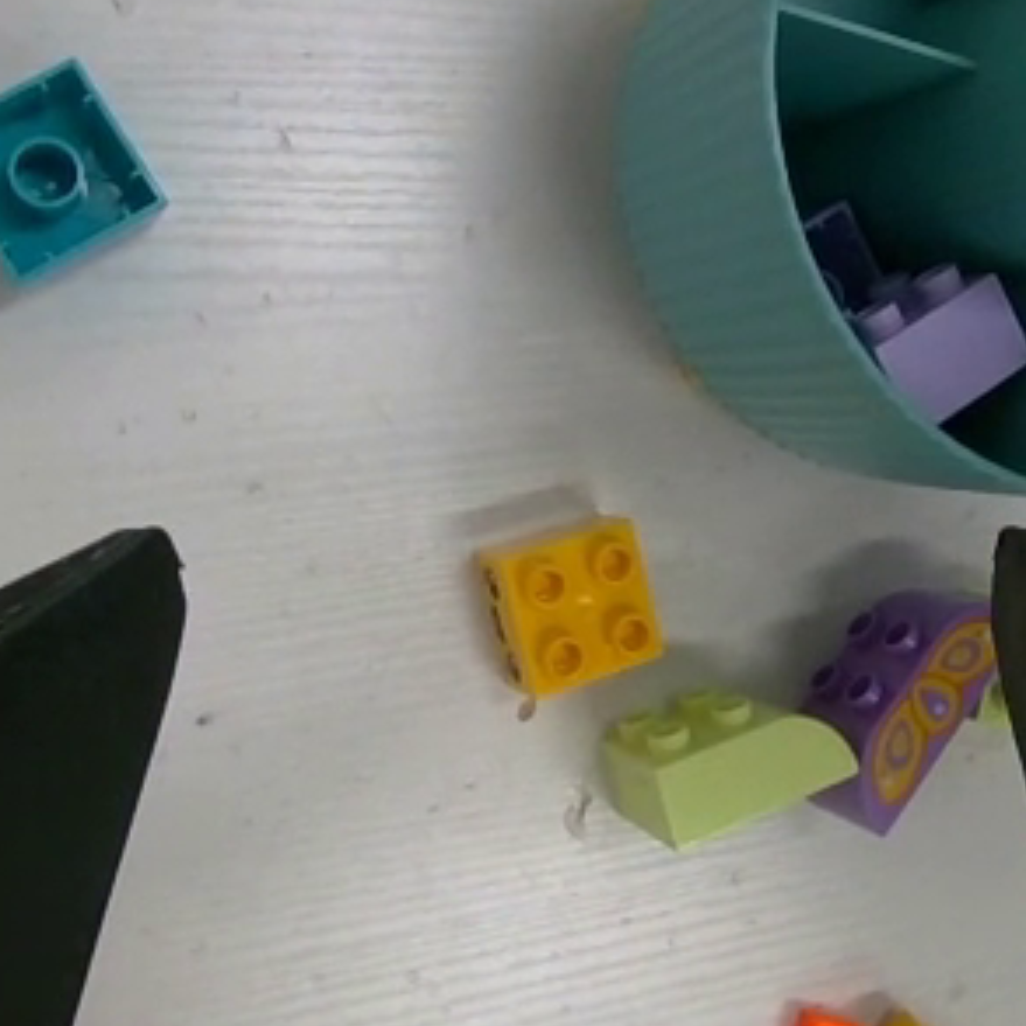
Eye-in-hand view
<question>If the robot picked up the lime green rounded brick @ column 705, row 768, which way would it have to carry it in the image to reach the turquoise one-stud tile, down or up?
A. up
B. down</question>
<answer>A.</answer>
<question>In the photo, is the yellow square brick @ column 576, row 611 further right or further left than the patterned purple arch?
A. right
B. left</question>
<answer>B.</answer>
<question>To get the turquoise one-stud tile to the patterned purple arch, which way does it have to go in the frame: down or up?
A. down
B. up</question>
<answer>A.</answer>
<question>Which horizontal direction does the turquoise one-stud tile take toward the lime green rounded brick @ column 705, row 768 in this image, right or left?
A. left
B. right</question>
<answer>B.</answer>
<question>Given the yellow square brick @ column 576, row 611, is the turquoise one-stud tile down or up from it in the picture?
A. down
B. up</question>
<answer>B.</answer>
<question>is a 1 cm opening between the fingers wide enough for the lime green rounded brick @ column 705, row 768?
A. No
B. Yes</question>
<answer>A.</answer>
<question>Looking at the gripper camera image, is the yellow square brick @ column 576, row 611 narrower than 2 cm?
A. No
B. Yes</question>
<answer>A.</answer>
